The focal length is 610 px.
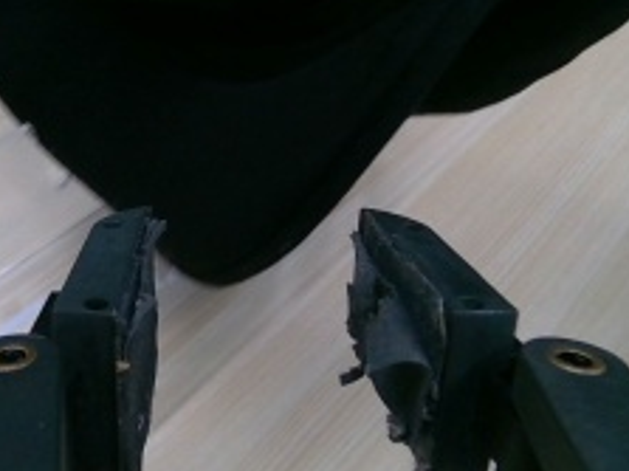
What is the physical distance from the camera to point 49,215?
9.72 inches

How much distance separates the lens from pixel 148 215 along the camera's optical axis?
0.12 meters

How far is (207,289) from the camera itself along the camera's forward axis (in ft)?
0.86

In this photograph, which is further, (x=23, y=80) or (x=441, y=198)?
(x=441, y=198)

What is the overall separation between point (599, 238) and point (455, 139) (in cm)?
8.4

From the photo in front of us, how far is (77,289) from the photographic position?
7.9 centimetres

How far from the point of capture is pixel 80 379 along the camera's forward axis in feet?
0.24

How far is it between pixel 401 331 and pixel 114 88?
12.5 cm

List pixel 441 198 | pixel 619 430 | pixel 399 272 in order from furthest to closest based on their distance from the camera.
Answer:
pixel 441 198
pixel 399 272
pixel 619 430

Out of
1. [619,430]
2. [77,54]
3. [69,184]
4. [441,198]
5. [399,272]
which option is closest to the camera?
[619,430]

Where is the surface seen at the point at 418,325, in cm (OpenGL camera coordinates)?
(1.4, -1.3, -8.9)

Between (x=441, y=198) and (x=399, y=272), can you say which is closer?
(x=399, y=272)

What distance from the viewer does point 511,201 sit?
32.4 centimetres

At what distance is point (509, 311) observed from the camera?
81mm

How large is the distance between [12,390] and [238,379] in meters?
0.18

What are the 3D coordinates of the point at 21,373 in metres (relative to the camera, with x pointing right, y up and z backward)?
(-0.033, -0.016, -0.065)

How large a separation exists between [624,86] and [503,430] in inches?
14.56

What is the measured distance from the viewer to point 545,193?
33.2 centimetres

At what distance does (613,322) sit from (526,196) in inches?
2.87

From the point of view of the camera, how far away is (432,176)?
1.067 feet

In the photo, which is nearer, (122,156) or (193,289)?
(122,156)

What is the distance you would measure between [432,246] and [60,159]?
0.508 feet

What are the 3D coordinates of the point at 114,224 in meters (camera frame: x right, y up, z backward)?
(-0.036, 0.002, -0.106)
